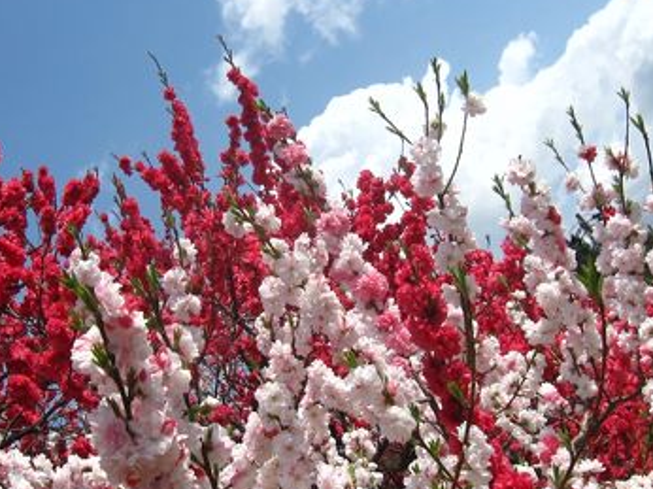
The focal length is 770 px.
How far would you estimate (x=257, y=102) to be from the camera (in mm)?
5743

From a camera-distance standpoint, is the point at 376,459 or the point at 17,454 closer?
the point at 17,454

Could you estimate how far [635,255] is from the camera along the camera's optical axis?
607cm

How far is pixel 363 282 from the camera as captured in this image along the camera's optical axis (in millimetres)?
4881

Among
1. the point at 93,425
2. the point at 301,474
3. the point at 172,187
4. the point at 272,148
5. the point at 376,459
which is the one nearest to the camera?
the point at 93,425

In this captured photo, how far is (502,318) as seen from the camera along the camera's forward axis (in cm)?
756

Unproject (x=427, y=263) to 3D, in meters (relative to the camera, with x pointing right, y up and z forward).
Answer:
(0.79, -0.15, 6.14)

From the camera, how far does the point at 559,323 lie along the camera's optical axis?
530cm

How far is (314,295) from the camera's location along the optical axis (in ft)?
13.9

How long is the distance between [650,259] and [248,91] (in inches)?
166

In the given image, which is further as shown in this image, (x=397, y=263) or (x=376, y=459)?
(x=397, y=263)

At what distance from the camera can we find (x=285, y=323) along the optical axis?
16.5ft

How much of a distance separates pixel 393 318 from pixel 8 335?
4058mm

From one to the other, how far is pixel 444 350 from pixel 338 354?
0.75 m

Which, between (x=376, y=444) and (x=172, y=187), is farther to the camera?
(x=172, y=187)

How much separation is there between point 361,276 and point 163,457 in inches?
115

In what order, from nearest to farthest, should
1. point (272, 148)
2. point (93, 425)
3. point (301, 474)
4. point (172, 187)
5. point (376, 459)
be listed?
point (93, 425)
point (301, 474)
point (376, 459)
point (272, 148)
point (172, 187)

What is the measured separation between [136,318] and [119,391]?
21 cm

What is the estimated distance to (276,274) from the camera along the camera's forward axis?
14.4ft

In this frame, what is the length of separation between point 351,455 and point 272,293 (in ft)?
3.27

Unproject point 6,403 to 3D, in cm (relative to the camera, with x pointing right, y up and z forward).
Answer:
(-278, -138, 646)

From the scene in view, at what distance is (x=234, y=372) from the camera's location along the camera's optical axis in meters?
8.47

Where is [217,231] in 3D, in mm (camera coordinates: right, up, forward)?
(-1257, 150, 8764)
